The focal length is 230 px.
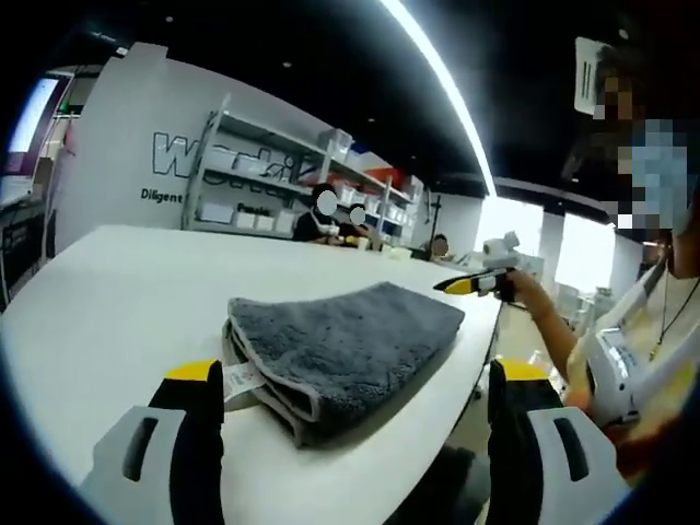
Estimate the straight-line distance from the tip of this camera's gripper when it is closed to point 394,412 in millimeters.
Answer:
94

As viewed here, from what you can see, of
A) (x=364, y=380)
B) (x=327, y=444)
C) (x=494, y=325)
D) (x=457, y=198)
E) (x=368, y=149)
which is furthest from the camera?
(x=457, y=198)

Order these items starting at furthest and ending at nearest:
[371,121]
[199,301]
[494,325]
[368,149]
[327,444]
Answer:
[368,149] → [371,121] → [494,325] → [199,301] → [327,444]

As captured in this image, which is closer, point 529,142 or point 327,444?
point 327,444

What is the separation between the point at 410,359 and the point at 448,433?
0.083 meters

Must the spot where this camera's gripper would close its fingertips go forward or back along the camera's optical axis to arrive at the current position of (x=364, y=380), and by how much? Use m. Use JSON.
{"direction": "forward", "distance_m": 0.028}

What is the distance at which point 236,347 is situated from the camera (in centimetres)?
18.1

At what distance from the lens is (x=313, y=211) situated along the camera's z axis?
6.488 ft

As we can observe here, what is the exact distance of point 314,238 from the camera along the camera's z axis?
184.2 centimetres

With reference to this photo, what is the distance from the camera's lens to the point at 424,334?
273 mm

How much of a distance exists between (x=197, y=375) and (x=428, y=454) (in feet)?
0.511

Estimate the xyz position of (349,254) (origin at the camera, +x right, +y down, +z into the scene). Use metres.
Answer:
(-0.026, -0.047, 1.361)

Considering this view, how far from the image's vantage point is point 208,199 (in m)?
2.289

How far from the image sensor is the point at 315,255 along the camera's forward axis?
1.027 meters

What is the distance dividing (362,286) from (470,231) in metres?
6.039

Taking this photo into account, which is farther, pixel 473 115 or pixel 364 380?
pixel 473 115

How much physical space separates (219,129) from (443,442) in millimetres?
3100

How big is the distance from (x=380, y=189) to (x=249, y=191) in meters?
2.430

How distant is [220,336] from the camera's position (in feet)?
0.710

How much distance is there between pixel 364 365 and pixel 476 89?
324.2cm

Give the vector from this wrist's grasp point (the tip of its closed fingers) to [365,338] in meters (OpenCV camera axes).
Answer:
(0.015, 0.029, 0.108)

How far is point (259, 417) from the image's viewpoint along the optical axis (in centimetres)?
12.9

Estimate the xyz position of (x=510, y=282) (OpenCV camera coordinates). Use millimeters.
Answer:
(324, 42, 400)

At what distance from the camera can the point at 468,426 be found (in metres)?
1.033

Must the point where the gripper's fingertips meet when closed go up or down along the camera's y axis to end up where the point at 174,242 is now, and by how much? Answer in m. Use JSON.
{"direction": "up", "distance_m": 0.118}

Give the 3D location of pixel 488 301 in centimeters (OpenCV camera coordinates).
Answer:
(50.0, 14.5, 75.1)

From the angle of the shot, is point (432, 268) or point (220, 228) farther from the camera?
point (220, 228)
